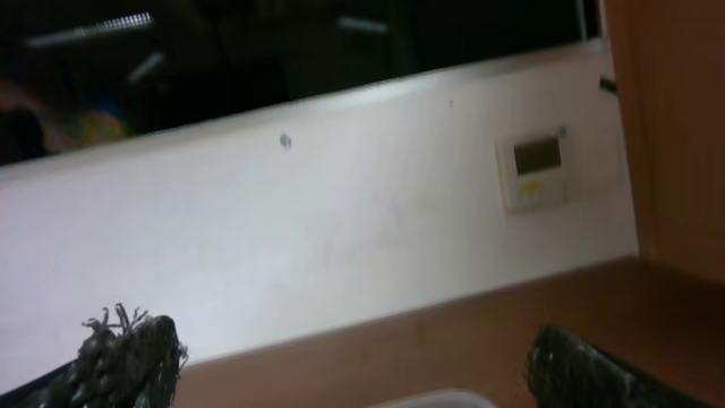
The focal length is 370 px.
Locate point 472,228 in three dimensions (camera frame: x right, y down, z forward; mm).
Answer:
(197, 44, 638)

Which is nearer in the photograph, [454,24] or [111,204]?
[111,204]

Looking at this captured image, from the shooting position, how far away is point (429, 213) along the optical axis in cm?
62.7

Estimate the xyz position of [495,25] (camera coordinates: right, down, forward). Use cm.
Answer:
(23.5, -30.6, 62.9)

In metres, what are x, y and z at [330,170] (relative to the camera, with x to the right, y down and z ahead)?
(-0.048, -0.053, 0.602)

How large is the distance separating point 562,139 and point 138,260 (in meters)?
0.73

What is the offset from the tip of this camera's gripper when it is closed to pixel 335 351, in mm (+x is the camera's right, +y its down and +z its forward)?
(-36, 195, 472)

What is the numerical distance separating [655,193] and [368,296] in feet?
1.70

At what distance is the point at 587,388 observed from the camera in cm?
7.2

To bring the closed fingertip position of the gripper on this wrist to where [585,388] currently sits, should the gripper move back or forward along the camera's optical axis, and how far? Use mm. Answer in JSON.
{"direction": "back", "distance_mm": 22}

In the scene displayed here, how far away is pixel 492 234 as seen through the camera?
643 mm

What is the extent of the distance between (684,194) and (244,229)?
70.1cm

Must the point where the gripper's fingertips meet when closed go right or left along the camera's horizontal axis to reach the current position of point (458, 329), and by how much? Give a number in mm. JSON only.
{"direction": "right", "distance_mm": 150}

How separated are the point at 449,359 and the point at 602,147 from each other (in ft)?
1.49

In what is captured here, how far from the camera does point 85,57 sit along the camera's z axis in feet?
1.91

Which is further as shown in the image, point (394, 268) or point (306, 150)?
point (394, 268)

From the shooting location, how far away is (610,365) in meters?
0.07

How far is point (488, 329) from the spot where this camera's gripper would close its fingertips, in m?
0.51

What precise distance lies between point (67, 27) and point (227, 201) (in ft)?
1.21

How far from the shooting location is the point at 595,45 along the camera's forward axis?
0.62 m

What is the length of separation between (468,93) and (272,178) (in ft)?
1.15

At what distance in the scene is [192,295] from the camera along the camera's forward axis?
60.8 centimetres

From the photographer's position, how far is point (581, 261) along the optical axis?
26.38 inches

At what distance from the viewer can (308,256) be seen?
618 millimetres
